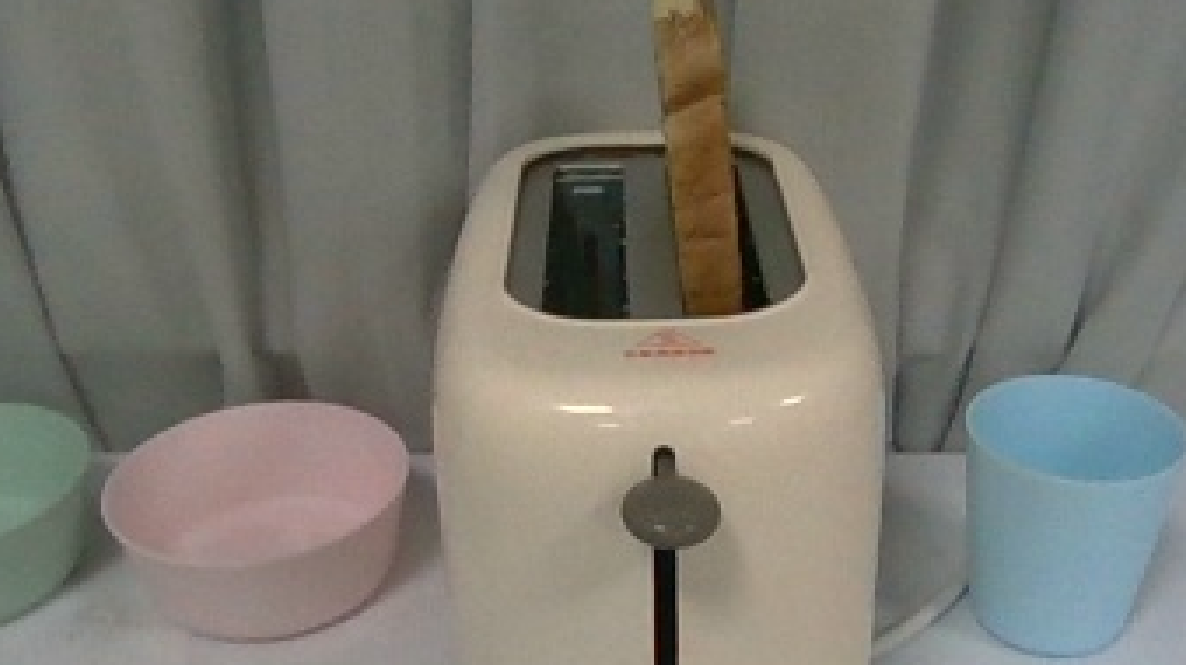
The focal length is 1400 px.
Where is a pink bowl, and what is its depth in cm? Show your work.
Pixel: (253, 512)
Edges: (106, 521), (397, 521)
Span in pixels = 397 - 106 = 291 px
True span: about 11.3 cm
Depth = focal length * true span / span in pixels = 1400 * 11.3 / 291 = 54.4 cm
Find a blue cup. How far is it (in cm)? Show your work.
Pixel: (1061, 537)
Edges: (1077, 376), (1077, 652)
Span in pixels = 652 - 376 = 276 px
True span: about 10.2 cm
Depth = focal length * true span / span in pixels = 1400 * 10.2 / 276 = 51.7 cm
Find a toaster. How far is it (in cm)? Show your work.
Pixel: (659, 477)
Edges: (439, 484), (879, 484)
Span in pixels = 879 - 439 = 440 px
True span: about 12.2 cm
Depth = focal length * true span / span in pixels = 1400 * 12.2 / 440 = 38.8 cm
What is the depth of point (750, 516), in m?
0.37
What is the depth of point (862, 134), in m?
0.52
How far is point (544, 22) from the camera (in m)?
0.51
